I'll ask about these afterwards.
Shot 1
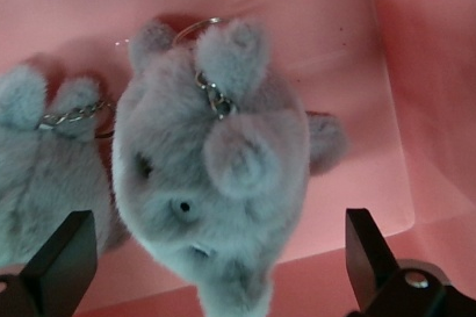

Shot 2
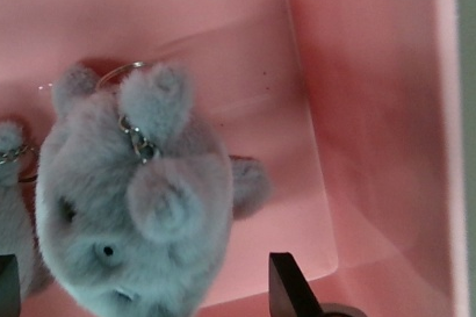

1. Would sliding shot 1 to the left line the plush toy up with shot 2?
yes
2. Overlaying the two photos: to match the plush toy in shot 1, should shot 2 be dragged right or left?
right
